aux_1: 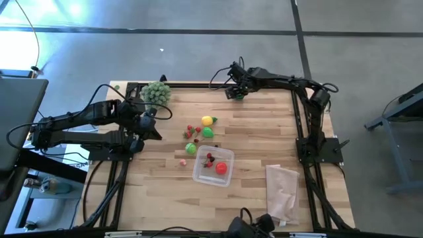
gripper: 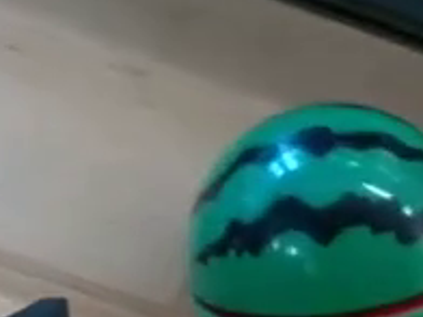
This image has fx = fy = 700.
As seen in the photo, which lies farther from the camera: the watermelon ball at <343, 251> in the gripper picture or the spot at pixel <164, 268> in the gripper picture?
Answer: Farther: the spot at pixel <164, 268> in the gripper picture
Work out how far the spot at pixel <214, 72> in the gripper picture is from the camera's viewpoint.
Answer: Roughly 186mm.
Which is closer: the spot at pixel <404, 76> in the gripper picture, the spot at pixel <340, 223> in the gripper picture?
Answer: The closer one is the spot at pixel <340, 223> in the gripper picture.
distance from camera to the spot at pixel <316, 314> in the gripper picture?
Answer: Maybe 117mm.
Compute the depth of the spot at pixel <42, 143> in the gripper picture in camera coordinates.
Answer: The spot at pixel <42, 143> in the gripper picture sits about 187mm away.
